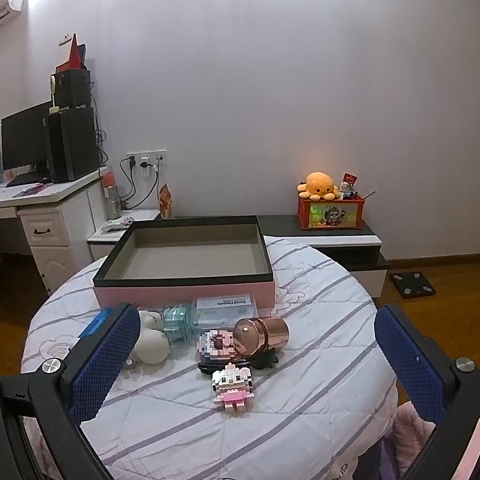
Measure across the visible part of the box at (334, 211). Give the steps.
Physical size: about 34.0 cm
Opposite edges: (297, 213), (362, 211)
Size in the image = sqrt((362 - 297)^2 + (213 - 211)^2) = 65 px
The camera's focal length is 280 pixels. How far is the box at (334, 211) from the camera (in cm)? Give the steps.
Depth = focal length * physical size / size in the image = 280 * 34.0 / 65 = 146.5 cm
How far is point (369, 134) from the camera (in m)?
1.435
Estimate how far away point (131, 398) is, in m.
0.252
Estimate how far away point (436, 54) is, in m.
1.215
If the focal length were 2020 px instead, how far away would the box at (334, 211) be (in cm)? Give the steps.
Depth = focal length * physical size / size in the image = 2020 * 34.0 / 65 = 1056.6 cm
